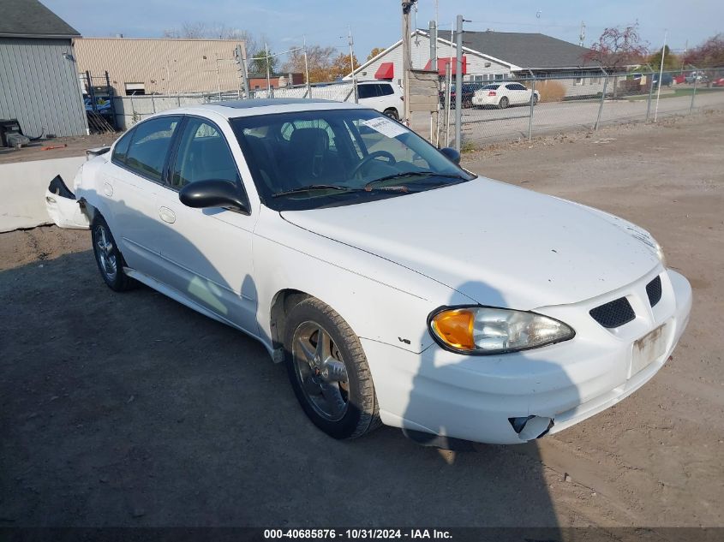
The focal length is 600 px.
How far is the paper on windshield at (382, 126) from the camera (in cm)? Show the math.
Opposite edges: (361, 123), (407, 130)
Physical size ≈ 34.6 cm
Size in pixels = √((407 - 361)² + (130 - 123)²) = 47 px
Depth = focal length · physical size / size in pixels = 600 · 34.6 / 47 = 441.7 cm
